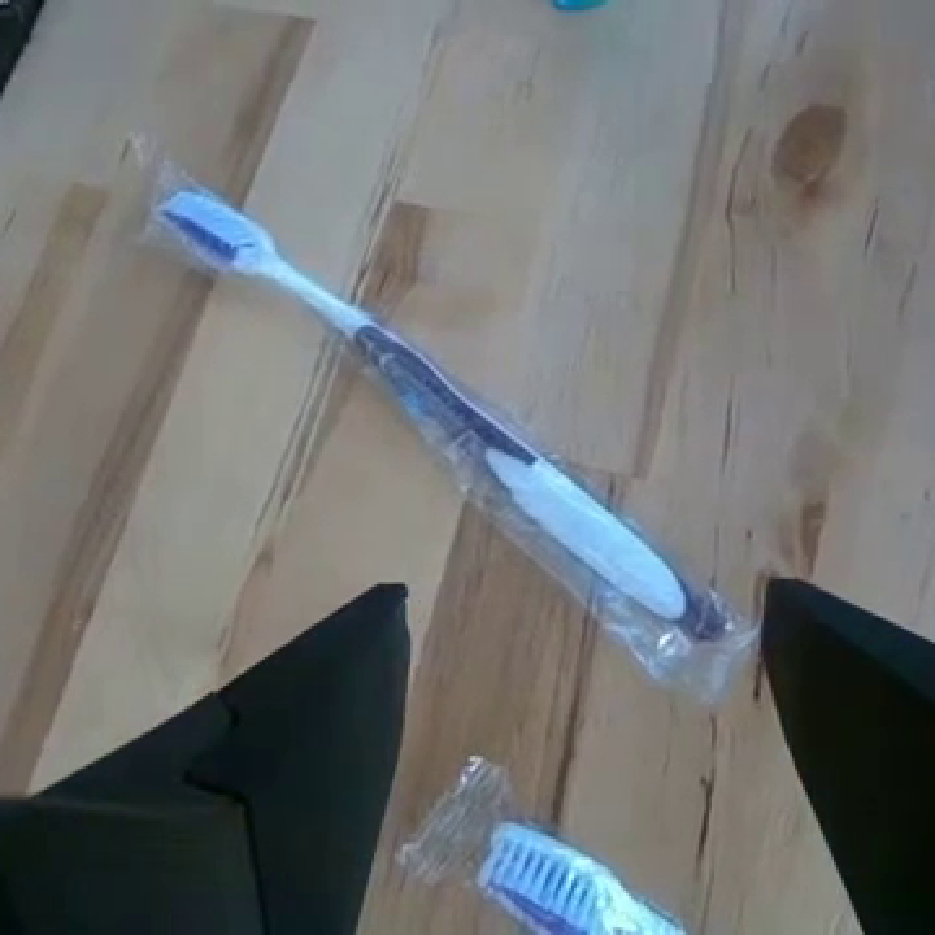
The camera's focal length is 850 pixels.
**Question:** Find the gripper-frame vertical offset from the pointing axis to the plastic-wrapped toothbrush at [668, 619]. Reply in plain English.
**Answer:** For the arm to point straight at the plastic-wrapped toothbrush at [668, 619], its up/down shift in the gripper's frame is 4.7 centimetres down.

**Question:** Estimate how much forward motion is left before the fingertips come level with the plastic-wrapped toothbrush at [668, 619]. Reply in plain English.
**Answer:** The forward offset of the plastic-wrapped toothbrush at [668, 619] from the gripper's fingertips along the gripper's pointing direction is 7.7 centimetres.

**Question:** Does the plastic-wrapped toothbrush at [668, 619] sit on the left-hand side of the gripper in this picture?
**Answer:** No

